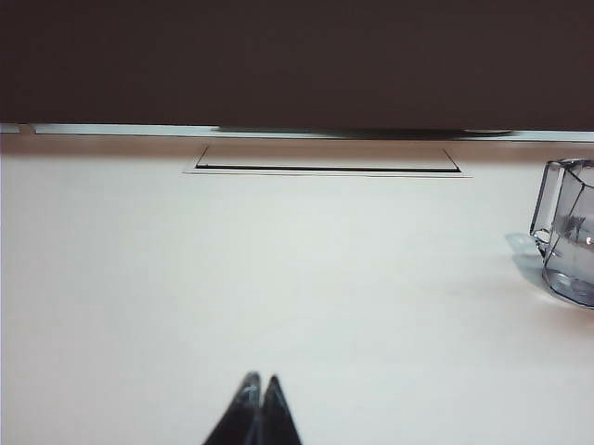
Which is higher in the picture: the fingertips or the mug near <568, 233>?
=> The mug near <568, 233>.
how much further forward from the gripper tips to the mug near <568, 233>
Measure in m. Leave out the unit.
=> 0.231
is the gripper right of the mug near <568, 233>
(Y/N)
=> N.
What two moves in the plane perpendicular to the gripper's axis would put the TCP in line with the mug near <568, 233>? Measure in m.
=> right by 0.218, down by 0.092
